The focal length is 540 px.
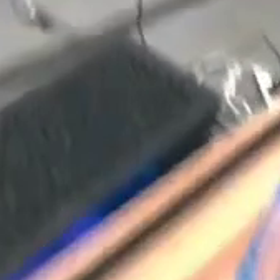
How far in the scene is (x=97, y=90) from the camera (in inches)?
39.59

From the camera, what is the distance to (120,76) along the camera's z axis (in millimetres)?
1035

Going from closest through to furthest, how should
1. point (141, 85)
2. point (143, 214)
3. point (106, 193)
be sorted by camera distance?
point (143, 214)
point (106, 193)
point (141, 85)

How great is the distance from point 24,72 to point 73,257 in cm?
137.4

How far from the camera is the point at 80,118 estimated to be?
0.956 m

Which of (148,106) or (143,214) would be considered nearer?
(143,214)

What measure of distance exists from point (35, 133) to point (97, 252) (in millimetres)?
407

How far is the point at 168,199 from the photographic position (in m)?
0.600

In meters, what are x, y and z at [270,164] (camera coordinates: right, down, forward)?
(0.162, 0.030, 0.661)

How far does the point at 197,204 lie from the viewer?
0.612 m

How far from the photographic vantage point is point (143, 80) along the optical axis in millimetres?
1035

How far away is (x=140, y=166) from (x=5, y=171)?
7.63 inches

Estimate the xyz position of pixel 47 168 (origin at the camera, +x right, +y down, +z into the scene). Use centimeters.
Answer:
(-13.3, 4.4, 88.2)

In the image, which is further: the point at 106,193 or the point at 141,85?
the point at 141,85

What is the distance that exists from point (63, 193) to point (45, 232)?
71 millimetres

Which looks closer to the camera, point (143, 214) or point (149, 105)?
point (143, 214)

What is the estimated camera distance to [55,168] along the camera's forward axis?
0.883 meters

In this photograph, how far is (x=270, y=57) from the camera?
205.5cm

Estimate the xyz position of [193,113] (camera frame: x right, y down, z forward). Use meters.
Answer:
(0.097, -0.048, 0.991)

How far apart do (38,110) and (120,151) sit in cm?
15.0

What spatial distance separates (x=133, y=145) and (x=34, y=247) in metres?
0.236

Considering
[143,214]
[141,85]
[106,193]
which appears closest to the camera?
[143,214]

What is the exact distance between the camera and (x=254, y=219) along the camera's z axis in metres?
0.606
